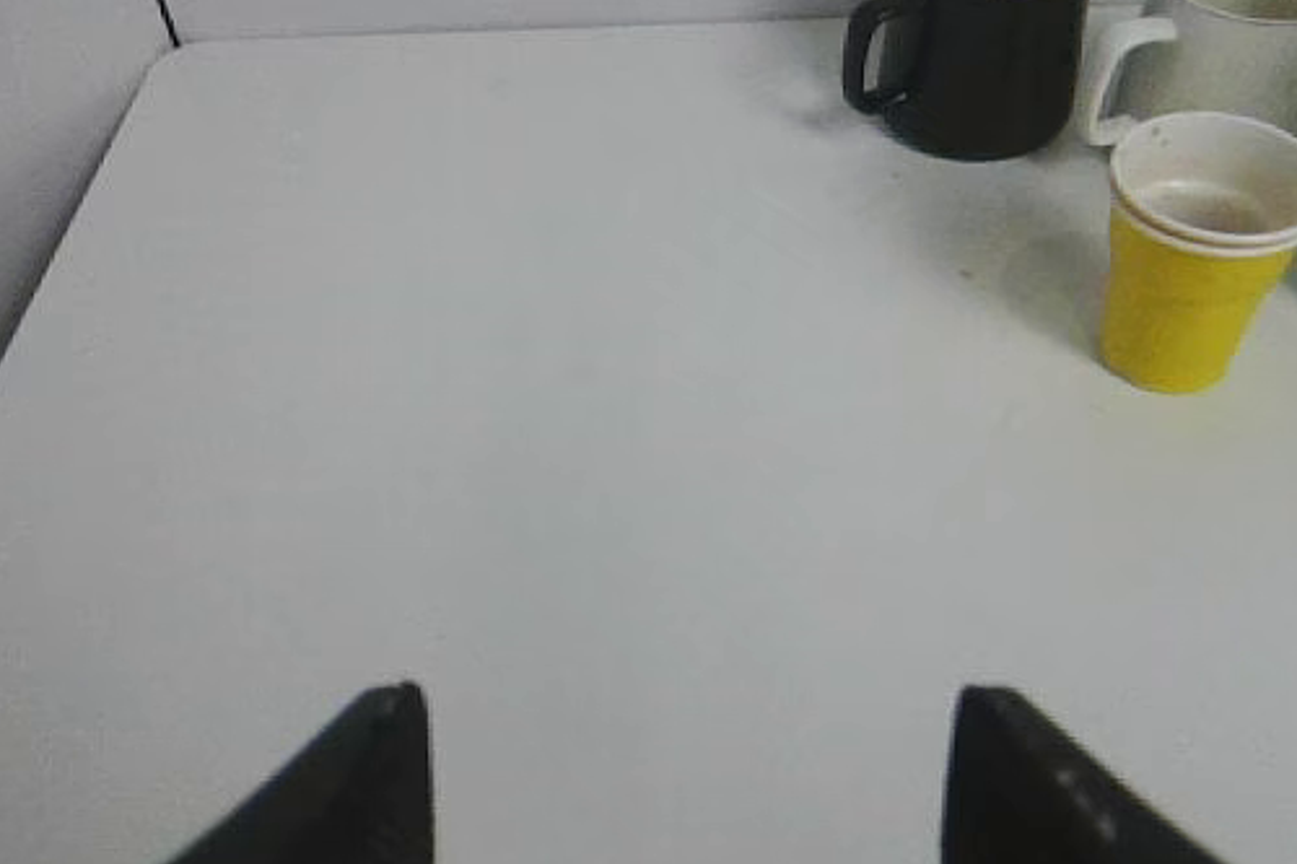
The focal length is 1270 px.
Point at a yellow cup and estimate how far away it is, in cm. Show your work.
Position in the image: (1220, 193)
Edge pixels: (1207, 387), (1224, 115)
Size in pixels = √((1224 - 1207)² + (387 - 115)²) = 273 px
Physical size ≈ 9.9 cm
Depth = focal length × physical size / size in pixels = 1270 × 9.9 / 273 = 46.1 cm
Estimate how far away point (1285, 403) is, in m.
0.479
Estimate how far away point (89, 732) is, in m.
0.398
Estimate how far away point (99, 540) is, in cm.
45.1
